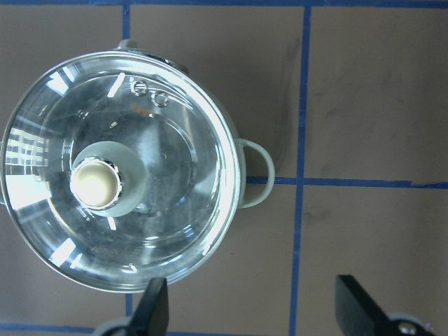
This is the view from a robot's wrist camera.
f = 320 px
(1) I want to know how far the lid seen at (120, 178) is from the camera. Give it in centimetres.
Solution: 26.7 cm.
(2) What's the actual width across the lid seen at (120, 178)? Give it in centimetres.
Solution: 24.1 cm.
